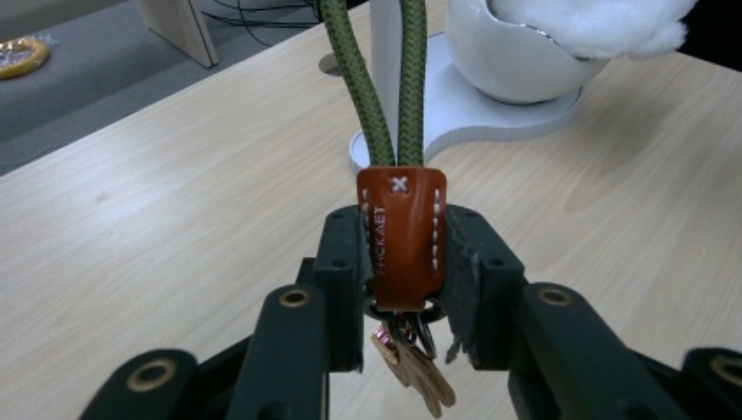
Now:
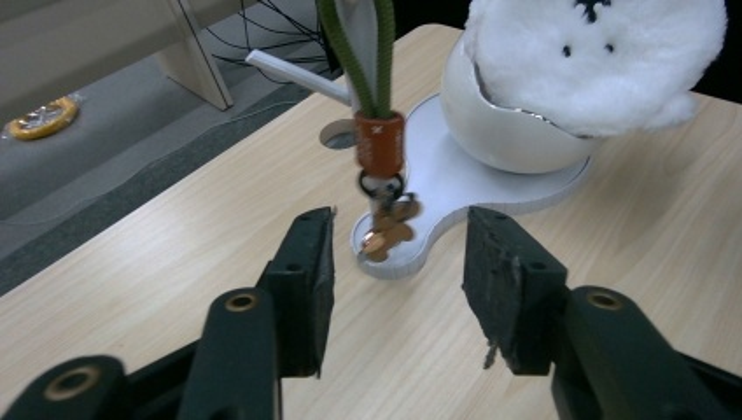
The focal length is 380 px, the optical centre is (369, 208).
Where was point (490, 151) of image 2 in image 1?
[490, 73]
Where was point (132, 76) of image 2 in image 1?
[110, 24]
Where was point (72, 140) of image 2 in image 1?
[42, 85]
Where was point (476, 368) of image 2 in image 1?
hidden
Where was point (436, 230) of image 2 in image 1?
[432, 147]
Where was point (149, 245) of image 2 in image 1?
[143, 149]
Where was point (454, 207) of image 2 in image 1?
[451, 127]
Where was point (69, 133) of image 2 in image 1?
[38, 77]
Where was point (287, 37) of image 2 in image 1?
[278, 0]
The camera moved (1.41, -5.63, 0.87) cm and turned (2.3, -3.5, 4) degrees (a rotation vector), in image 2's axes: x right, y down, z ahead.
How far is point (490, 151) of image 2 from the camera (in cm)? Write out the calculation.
Same point in image 1: (490, 73)
Lens distortion: small
Corrected for the turn = (490, 73) rotated by (-2.3, 3.5, -4) degrees = (505, 78)
Disparity in y = 78 - 151 = -73 px
Pixels from centre = 78 - 208 = -130 px
Depth = (focal length * move down - pixels from centre * move ahead) / disparity = (380 * (-5.63) - (-130) * 0.87) / (-73) = (-2139.4 - (-113.1)) / (-73) = -2026.3 / (-73) = 27.8 cm
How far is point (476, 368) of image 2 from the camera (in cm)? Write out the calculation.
Same point in image 1: hidden, so can't triangulate
Depth by eye ≈ 22.9 cm
